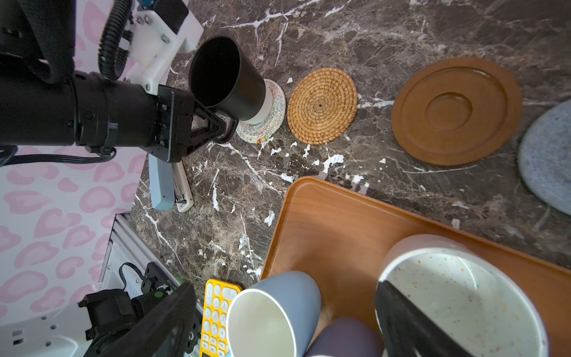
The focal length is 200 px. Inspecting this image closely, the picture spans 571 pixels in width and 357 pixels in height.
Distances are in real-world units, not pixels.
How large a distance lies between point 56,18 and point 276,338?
30.3cm

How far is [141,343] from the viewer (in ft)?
0.203

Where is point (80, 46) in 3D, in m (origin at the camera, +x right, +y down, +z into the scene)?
(-0.427, -0.261, 0.422)

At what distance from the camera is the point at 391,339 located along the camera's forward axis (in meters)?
0.082

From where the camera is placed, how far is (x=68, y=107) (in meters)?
0.141

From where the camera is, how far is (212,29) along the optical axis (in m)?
0.440

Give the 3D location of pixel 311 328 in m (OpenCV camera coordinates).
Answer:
(0.031, 0.148, 0.212)

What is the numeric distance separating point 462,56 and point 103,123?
34.6 cm

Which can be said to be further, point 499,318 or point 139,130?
point 139,130

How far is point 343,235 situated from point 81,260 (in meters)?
0.699

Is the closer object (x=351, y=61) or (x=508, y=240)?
(x=508, y=240)

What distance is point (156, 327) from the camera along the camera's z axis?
0.068 metres

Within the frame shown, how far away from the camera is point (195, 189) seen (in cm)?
41.8

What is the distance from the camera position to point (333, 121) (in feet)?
0.921

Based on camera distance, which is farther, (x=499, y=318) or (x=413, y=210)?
(x=413, y=210)

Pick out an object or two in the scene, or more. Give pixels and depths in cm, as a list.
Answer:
- tray (324,222): 27.7 cm
- cream coaster (273,124): 32.7 cm
- black mug (228,78): 31.9 cm
- speckled mug (463,294): 19.6 cm

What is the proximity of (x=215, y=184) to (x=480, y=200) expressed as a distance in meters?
0.383

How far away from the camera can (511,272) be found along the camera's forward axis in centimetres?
18.7
